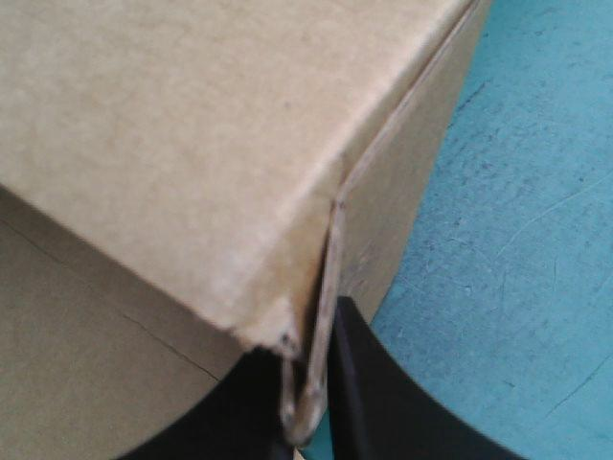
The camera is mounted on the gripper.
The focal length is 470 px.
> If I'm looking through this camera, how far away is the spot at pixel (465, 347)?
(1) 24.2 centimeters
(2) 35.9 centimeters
1
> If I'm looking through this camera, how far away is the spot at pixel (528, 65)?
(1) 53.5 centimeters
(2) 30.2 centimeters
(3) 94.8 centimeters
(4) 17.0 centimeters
2
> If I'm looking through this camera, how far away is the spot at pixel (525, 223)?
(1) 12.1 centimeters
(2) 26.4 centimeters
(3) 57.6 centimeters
2
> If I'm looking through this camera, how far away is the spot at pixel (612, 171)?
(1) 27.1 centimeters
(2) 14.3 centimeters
1
